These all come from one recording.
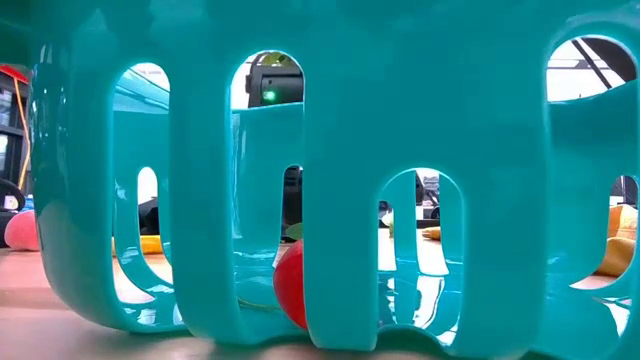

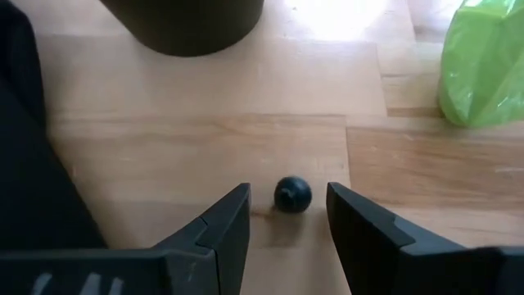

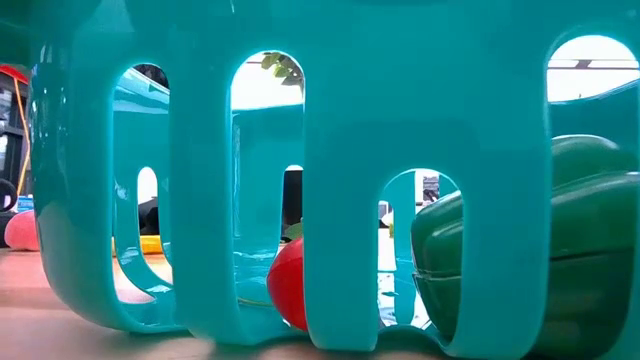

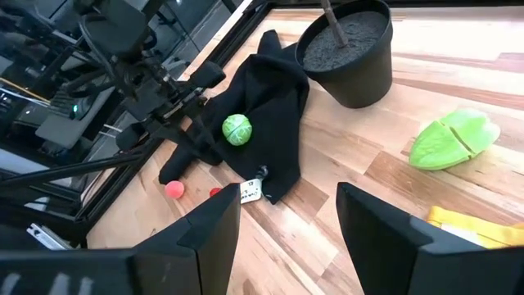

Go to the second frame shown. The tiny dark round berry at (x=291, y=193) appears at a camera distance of 0.105 m.
